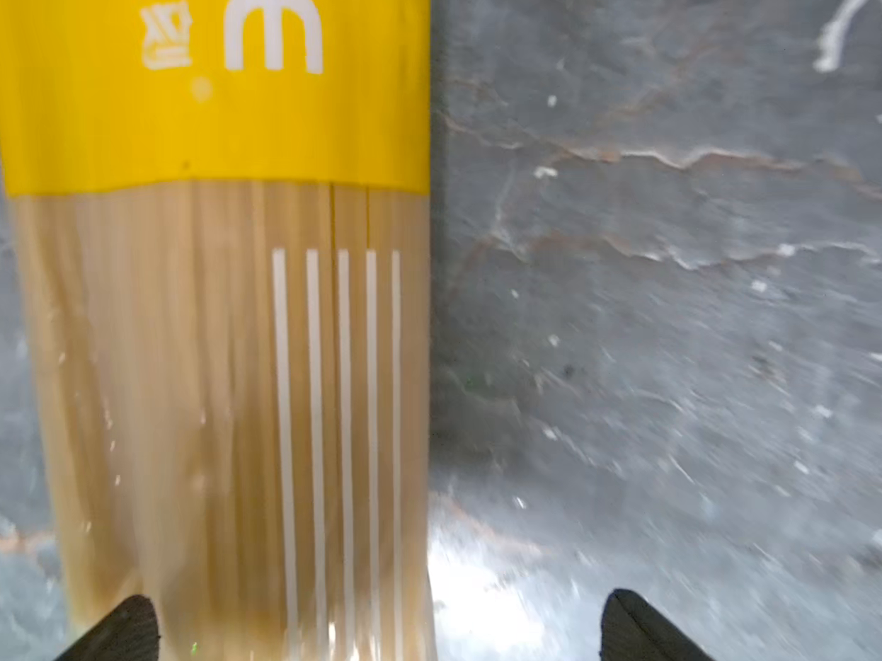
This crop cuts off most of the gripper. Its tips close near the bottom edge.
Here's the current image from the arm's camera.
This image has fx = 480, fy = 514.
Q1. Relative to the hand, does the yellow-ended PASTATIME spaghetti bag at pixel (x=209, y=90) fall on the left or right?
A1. left

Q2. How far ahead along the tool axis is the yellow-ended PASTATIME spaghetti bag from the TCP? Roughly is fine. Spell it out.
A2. two centimetres

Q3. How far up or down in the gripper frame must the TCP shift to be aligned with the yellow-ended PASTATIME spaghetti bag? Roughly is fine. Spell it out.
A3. nine centimetres up

